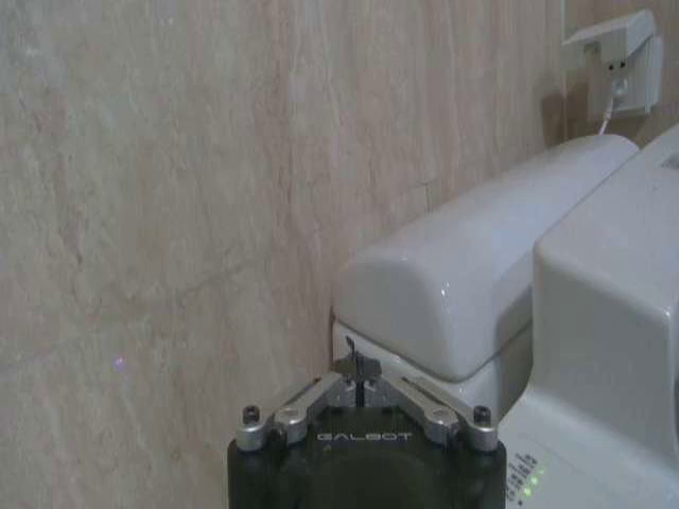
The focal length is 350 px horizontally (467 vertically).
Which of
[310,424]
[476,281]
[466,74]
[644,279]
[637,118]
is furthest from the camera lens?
[637,118]

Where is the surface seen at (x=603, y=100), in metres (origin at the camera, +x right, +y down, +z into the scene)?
(0.462, -0.211, 0.601)

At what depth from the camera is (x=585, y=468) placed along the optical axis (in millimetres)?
197

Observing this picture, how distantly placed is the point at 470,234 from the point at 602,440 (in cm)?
15.3

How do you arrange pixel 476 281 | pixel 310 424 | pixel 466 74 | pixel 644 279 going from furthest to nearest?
pixel 466 74 → pixel 476 281 → pixel 644 279 → pixel 310 424

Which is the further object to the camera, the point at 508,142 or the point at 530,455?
the point at 508,142

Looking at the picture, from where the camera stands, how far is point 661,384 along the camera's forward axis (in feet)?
0.59

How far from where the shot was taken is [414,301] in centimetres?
29.1

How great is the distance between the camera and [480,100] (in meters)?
0.47

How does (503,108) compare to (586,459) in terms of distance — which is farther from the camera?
(503,108)

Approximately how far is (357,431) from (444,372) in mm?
161

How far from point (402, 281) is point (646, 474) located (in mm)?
176

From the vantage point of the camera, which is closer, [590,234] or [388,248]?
[590,234]

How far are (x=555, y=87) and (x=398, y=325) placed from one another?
51.3 cm

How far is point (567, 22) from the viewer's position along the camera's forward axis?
0.63 m

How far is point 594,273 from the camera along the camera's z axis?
0.20 meters

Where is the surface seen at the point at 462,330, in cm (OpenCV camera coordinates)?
(9.5, 4.1, 26.9)

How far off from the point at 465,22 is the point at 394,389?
1.392ft

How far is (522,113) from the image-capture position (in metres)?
0.54

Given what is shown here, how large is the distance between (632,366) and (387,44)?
1.023ft

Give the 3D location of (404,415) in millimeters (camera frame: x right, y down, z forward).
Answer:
(27, 50, 147)

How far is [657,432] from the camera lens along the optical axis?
0.18 m

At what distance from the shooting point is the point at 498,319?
11.16 inches
